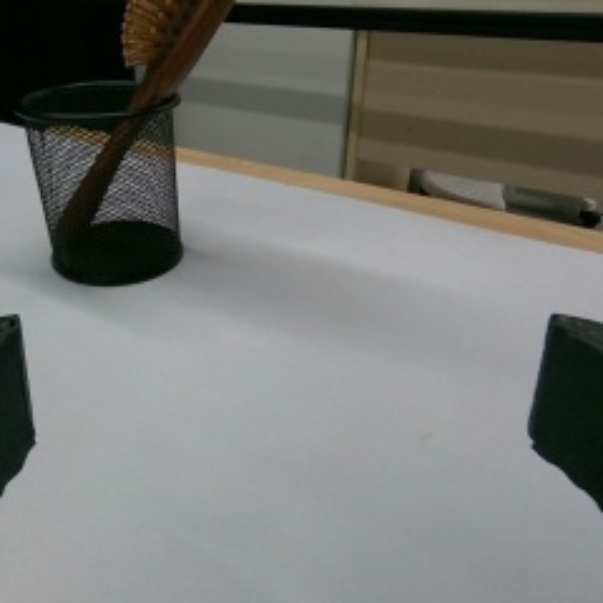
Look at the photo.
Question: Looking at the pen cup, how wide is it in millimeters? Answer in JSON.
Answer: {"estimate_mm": 74}

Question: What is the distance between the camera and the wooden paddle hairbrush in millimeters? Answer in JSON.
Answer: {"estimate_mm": 265}

